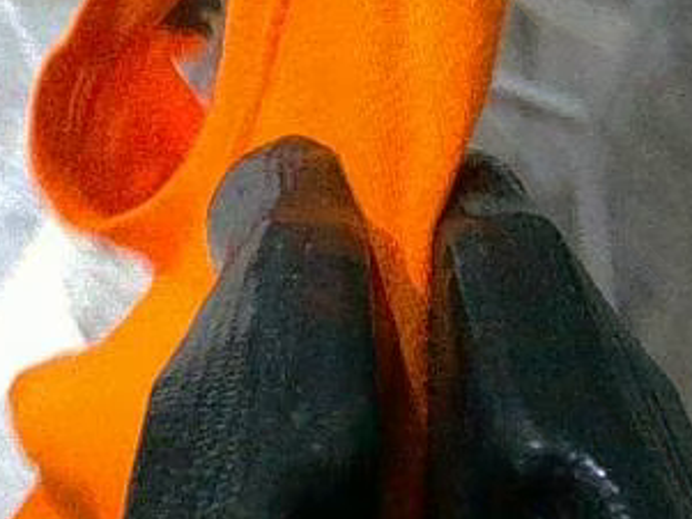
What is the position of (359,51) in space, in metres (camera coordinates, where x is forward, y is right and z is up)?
(0.090, 0.001, 0.020)

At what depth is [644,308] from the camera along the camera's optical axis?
907mm

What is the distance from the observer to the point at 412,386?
0.078 m

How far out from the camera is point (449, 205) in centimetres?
8.3

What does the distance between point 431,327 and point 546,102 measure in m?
0.928

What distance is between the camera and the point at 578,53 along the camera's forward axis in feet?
3.415

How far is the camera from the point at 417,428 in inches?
3.00

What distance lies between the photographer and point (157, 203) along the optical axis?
15.2 cm

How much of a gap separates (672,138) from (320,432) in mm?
1017

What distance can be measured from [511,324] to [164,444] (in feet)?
0.082

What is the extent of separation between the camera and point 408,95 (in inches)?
3.34

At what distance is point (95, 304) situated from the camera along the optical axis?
31.32 inches

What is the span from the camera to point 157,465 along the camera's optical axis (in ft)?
0.201

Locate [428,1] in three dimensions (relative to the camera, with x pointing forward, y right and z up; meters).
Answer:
(0.085, 0.008, 0.024)

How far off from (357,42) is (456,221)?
2.3 centimetres

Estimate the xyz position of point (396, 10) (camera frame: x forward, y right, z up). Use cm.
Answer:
(8.7, 0.5, 2.4)

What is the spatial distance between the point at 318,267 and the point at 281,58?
0.052 meters
